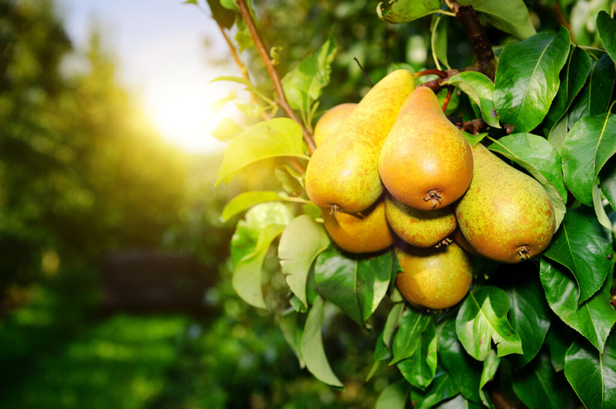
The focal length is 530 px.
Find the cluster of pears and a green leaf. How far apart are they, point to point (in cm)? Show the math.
Cluster of pears: at (421, 191), depth ≈ 34.6 cm
Green leaf: at (530, 78), depth ≈ 37.5 cm
Gap in the image plane ≈ 11.6 cm
Depth gap = 37.5 − 34.6 = 2.9 cm
Total distance = √(gap in the image plane² + depth gap²) = √(11.6² + 2.9²) = 12.0 cm
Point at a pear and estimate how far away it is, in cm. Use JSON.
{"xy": [357, 149], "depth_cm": 37.5}
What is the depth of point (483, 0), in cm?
40.7
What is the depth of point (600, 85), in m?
0.39
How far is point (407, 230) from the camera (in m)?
0.37
